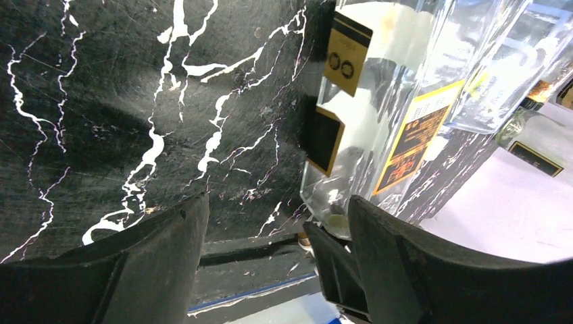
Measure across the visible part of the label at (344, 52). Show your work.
Real size ≈ 3.6 cm
Edges: (336, 84), (354, 21)
Apparent size = √((354 - 336)² + (84 - 21)²) = 66 px
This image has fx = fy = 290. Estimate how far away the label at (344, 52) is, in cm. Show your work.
Distance from the camera = focal length × real size / apparent size = 290 × 3.6 / 66 = 15.8 cm
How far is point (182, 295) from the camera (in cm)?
11.1
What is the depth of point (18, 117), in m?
0.111
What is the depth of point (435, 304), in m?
0.065
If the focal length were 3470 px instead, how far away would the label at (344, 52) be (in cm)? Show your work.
Distance from the camera = focal length × real size / apparent size = 3470 × 3.6 / 66 = 189.3 cm
